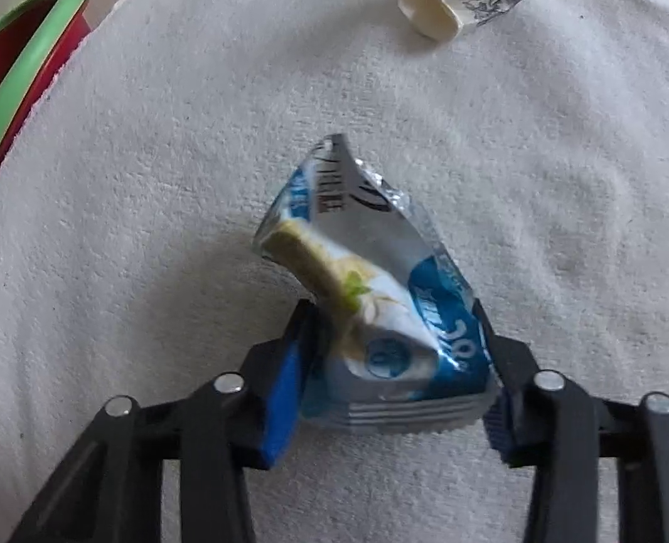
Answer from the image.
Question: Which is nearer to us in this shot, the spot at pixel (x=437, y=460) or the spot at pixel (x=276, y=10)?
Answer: The spot at pixel (x=437, y=460).

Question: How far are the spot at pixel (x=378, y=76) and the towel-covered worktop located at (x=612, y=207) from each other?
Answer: Approx. 11.9 centimetres.

